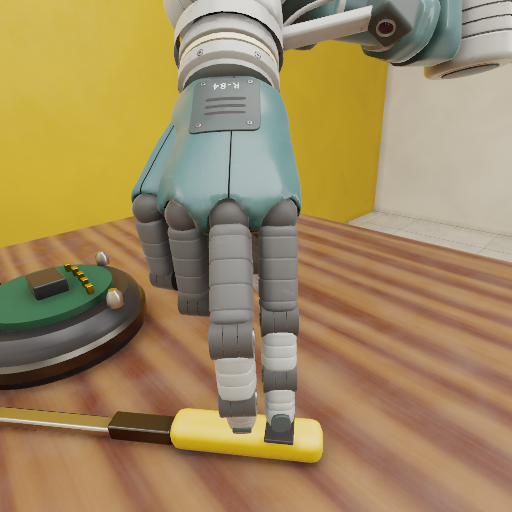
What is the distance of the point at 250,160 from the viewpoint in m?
0.15

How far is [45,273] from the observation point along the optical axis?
383 mm

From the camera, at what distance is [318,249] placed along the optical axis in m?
0.59

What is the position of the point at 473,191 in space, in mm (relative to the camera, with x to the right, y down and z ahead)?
(1651, -490, 2609)

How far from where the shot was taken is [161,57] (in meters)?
1.54

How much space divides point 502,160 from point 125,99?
2482mm

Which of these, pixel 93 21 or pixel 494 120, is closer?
pixel 93 21

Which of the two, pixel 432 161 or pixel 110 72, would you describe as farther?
pixel 432 161

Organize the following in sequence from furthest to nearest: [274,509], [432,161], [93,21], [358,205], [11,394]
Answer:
[358,205], [432,161], [93,21], [11,394], [274,509]

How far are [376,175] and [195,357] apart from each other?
3117 mm

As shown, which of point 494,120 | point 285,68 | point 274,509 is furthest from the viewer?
point 494,120

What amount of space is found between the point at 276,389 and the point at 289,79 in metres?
2.27

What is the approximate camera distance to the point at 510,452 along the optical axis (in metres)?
0.24

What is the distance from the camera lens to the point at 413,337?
1.187ft

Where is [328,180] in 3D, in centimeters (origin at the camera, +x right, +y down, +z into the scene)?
(55.7, -58.0, 264.3)

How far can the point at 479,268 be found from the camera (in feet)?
1.65

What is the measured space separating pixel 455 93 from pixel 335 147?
93.4 centimetres

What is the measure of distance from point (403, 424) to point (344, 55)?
2.66m

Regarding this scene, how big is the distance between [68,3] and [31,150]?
554 mm

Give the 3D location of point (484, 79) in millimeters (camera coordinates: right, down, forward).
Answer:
(1568, -1211, 2359)

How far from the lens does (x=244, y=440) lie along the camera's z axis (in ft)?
0.78

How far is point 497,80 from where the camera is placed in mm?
2309
